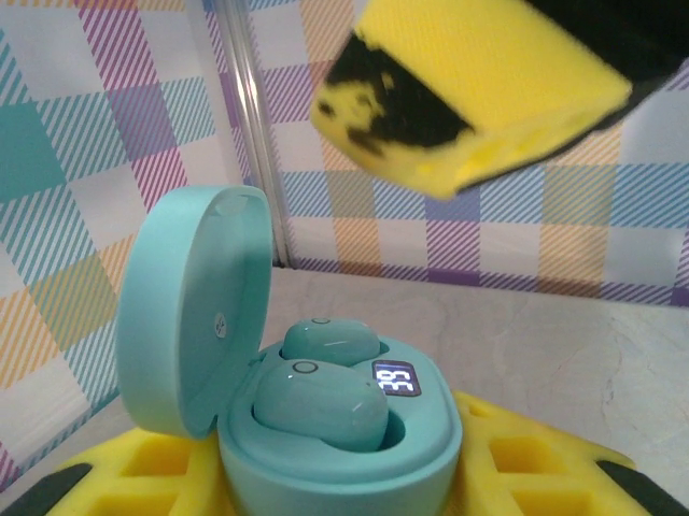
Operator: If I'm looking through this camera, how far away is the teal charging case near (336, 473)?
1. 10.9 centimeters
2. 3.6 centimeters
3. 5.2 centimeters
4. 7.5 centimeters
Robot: 3
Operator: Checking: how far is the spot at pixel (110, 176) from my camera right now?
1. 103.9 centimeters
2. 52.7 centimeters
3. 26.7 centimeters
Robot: 2
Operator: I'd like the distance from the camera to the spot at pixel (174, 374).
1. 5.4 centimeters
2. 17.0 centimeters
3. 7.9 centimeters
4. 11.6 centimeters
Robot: 1
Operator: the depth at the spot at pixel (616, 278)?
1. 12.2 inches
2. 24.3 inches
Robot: 2
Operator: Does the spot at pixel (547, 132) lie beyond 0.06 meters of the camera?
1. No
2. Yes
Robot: 2
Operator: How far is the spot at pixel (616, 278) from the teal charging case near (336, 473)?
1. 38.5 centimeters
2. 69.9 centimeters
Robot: 2
